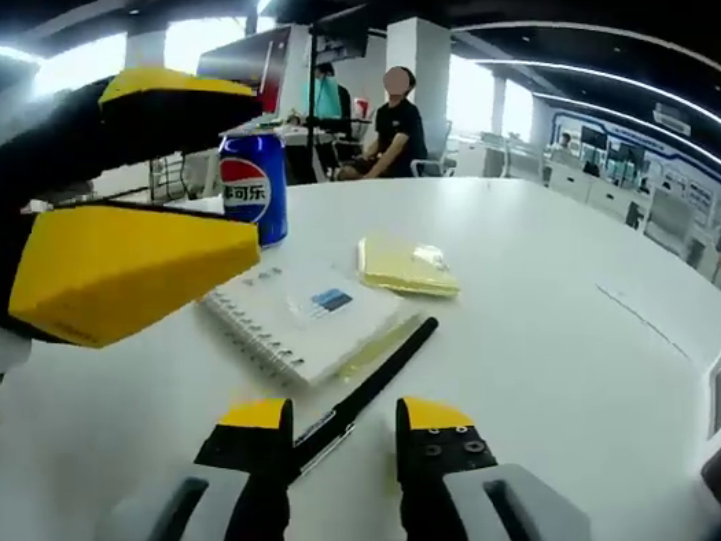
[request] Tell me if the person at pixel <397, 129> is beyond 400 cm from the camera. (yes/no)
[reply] no
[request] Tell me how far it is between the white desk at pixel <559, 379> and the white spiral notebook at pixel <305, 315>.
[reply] 17.0 cm
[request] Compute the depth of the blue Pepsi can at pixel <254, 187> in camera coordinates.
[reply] 23.5 cm
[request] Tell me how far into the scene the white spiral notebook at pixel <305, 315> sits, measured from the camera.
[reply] 16.2 cm
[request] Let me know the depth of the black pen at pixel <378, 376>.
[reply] 14.7 cm
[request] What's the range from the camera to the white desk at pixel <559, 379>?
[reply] 14.8 cm
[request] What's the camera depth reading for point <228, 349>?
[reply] 16.1 cm
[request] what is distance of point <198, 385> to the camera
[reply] 13.4 cm
